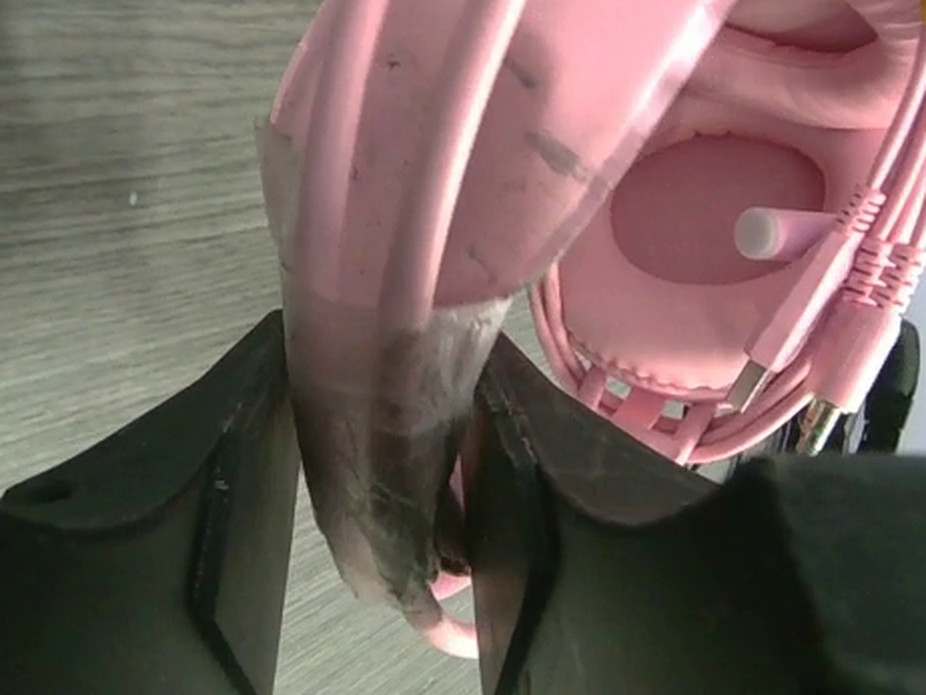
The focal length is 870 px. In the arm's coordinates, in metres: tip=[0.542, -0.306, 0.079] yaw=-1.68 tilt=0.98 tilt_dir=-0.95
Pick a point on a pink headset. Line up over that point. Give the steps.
Pink headset: at (664, 27)
Going straight down, the gripper lands at: (206, 262)
Error right in the image ≈ -0.014 m (measured parallel to the ground, though from here the point appears right of the landing spot)
Error up in the image ≈ 0.054 m
Image right, in the arm's axes = (cos(yaw), sin(yaw)) = (cos(-1.68), sin(-1.68)) = (-0.109, -0.994)
Image up, in the arm's axes = (-sin(yaw), cos(yaw)) = (0.994, -0.109)
Move = error right × image right + error up × image up = -0.014 × (-0.109, -0.994) + 0.054 × (0.994, -0.109) = (0.055, 0.008) m
Goal = tip + move = (0.542, -0.306) + (0.055, 0.008) = (0.597, -0.298) m
Distance to move = √(0.055² + 0.008²) = 0.056 m
Lined up before moving (within 0.02 m)? 0.056 ≥ 0.02, so no
